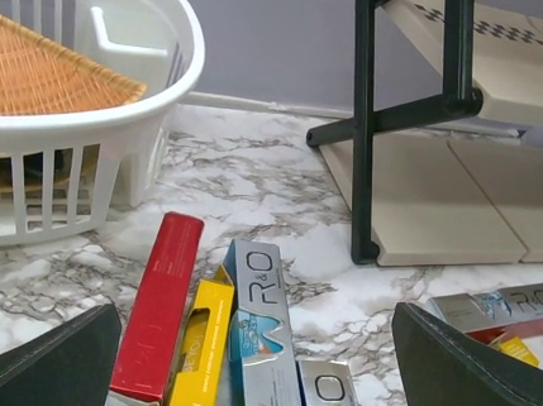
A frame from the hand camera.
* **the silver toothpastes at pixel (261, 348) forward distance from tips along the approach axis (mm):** 125
